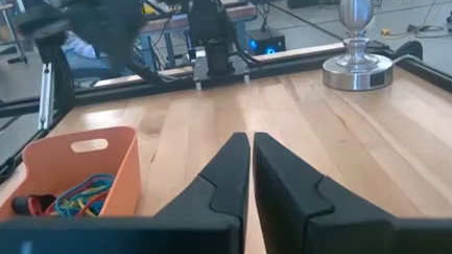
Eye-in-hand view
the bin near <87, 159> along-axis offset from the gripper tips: 26.0 cm
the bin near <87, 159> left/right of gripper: left
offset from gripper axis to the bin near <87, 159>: left by 16.6 cm, down by 15.4 cm
